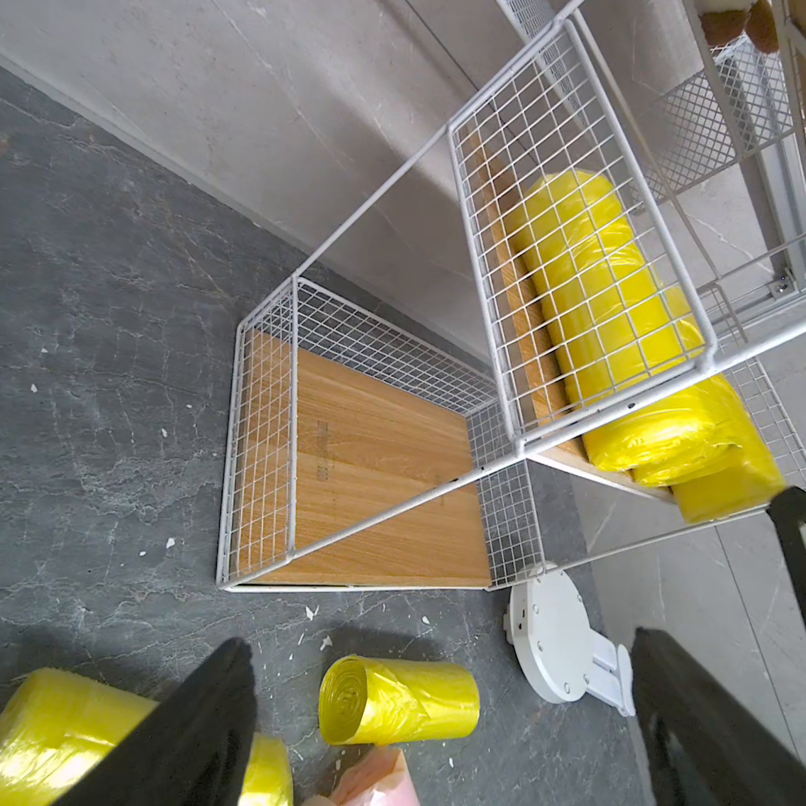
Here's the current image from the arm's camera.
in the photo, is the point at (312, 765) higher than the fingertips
no
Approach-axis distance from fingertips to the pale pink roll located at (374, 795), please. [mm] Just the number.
100
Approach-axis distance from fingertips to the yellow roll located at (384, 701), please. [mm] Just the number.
136
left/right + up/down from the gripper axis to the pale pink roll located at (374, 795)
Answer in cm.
left by 4.6 and down by 25.8
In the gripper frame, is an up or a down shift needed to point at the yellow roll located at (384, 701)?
down
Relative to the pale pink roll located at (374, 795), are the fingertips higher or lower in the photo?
higher
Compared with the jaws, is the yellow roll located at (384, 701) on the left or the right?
left
